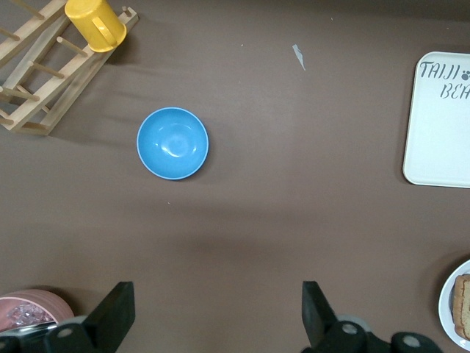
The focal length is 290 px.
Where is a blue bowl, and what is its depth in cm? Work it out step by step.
Pixel: (172, 135)
Edge pixels: (136, 143), (208, 143)
Size in the image = 208 - 136 = 72 px
Real size ≈ 13.5 cm
Depth = focal length · real size / size in the image = 290 · 13.5 / 72 = 54.4 cm
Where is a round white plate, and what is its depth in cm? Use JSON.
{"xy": [446, 298], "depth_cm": 58.7}
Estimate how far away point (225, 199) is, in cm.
59.4
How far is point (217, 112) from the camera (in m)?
0.577
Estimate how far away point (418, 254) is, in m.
0.604
